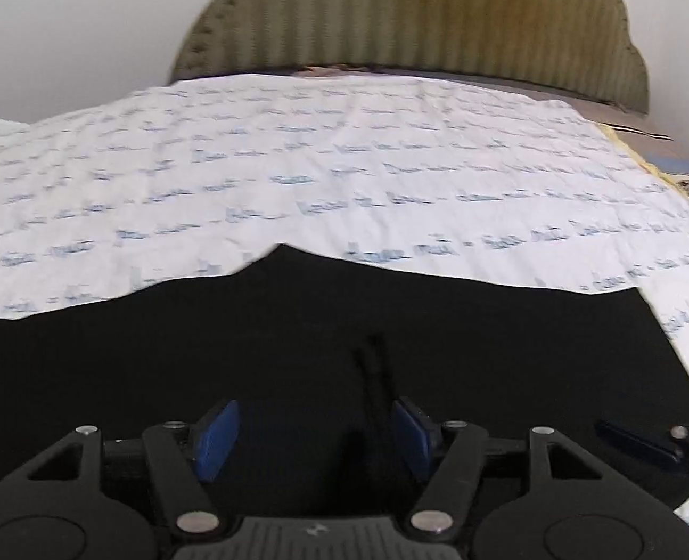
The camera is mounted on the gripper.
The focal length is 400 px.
[INFO] distant one of the surface at (73,332), the olive padded headboard seen at (400,14): The olive padded headboard seen at (400,14).
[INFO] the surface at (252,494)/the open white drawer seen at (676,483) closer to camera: Not found.
